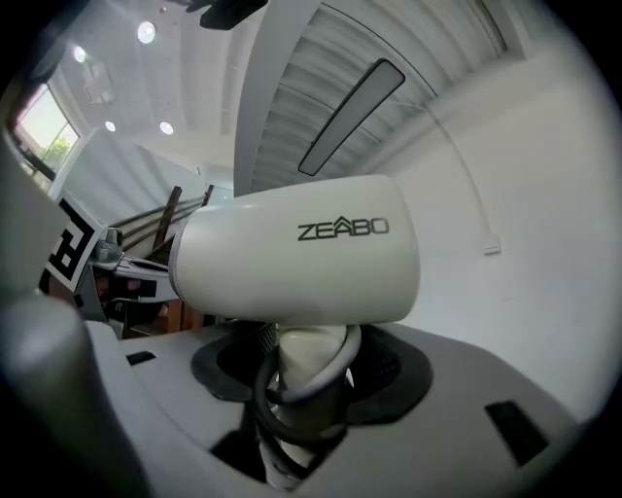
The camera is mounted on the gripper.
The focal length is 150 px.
<question>Out of the point at (438,173) and the white hair dryer at (301,255), which one is the farther away?</question>
<answer>point at (438,173)</answer>
<question>Which of the point at (323,124) or the point at (235,260) is the shorter distance from the camera?</question>
<answer>point at (235,260)</answer>
<question>Work out whether the point at (204,202) or the point at (423,153) is the more distant one.</question>
<answer>point at (204,202)</answer>
<question>Distance of the point at (293,180) from the lens? Give it in cm. Leave out the unit.</question>
<answer>206.7</answer>
<question>From where this photo was taken, how far away is the point at (300,217)? Give it in cm. Leave out the unit.</question>
<answer>5.5</answer>
<question>Calculate the distance from the point at (300,217) to the white hair dryer at (301,255). Give it in cm. Leave out the unit.</question>
<answer>1.5</answer>
